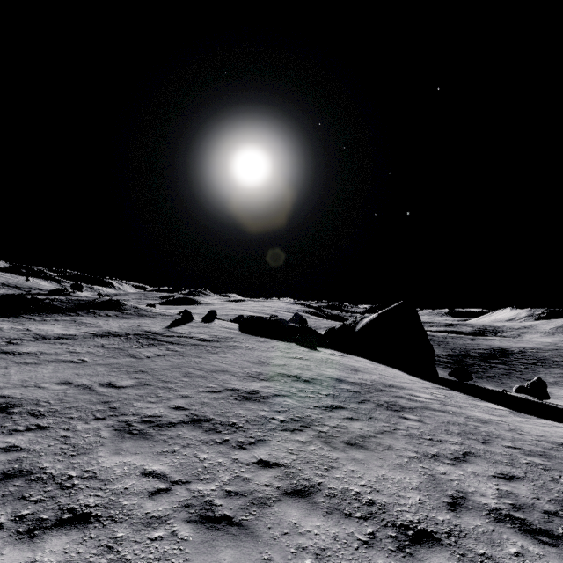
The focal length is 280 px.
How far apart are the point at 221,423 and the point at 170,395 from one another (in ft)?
10.1

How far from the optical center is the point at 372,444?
7.91 m

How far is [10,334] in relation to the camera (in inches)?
770

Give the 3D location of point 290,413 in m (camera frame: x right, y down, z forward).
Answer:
(0.32, 4.53, 9.64)

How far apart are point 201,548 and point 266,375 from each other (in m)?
9.98

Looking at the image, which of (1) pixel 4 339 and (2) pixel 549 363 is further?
(2) pixel 549 363

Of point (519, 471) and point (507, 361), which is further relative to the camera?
point (507, 361)

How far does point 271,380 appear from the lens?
13.5 metres

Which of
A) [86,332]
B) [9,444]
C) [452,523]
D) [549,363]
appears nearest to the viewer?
[452,523]

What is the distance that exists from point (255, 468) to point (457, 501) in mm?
4270

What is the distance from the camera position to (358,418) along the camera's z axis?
977 cm

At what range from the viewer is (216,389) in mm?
11578

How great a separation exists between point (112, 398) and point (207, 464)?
5.39 m

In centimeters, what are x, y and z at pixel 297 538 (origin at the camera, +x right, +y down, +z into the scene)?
(27, 421, 461)

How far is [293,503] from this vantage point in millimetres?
5402

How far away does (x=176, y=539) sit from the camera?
4.41m

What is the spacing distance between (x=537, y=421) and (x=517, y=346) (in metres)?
67.1

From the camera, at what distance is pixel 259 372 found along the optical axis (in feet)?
47.9

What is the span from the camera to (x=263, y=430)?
27.2ft

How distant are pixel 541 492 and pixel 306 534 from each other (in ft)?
18.6

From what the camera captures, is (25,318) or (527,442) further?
(25,318)

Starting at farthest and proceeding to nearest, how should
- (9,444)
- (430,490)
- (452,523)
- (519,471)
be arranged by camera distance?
(519,471), (9,444), (430,490), (452,523)

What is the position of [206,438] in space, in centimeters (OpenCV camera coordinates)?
(-203, 424, 761)
